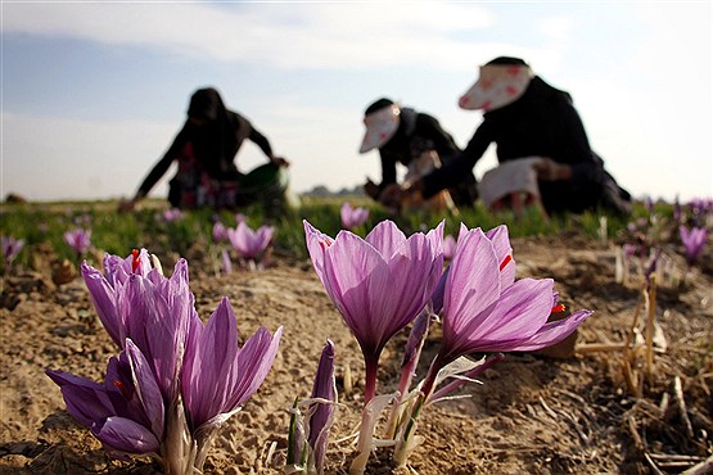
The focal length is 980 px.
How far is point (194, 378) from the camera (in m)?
0.310
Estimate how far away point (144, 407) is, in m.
0.308
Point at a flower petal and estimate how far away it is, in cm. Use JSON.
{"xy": [125, 435], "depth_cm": 30.7}
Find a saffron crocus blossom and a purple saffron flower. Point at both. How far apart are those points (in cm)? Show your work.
Saffron crocus blossom: pixel (490, 310), depth: about 31.2 cm
Purple saffron flower: pixel (377, 281), depth: about 31.1 cm
Gap in the image plane: about 3.7 cm
Depth gap = 31.2 - 31.1 = 0.1 cm
Distance = sqrt(gap in the image plane^2 + depth gap^2) = sqrt(3.7^2 + 0.1^2) = 3.7 cm
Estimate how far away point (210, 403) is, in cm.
31.2
